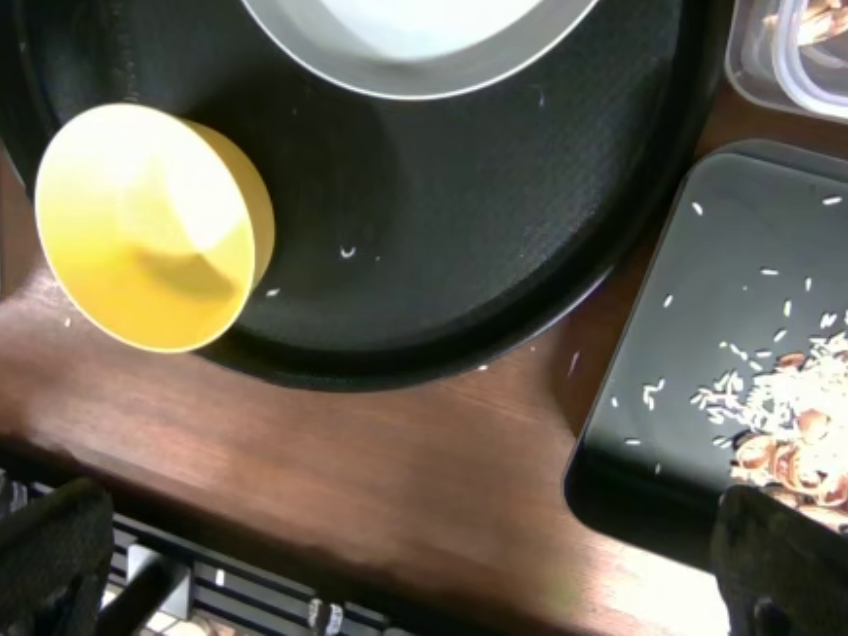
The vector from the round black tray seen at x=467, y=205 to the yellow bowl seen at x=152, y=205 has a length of 17.0 cm.
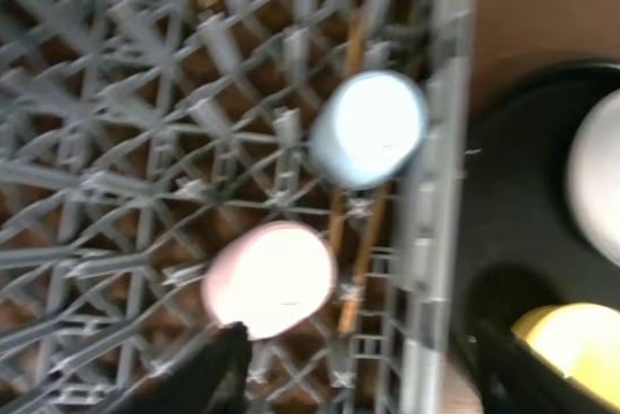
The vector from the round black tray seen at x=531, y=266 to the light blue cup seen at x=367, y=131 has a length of 22.3 cm.
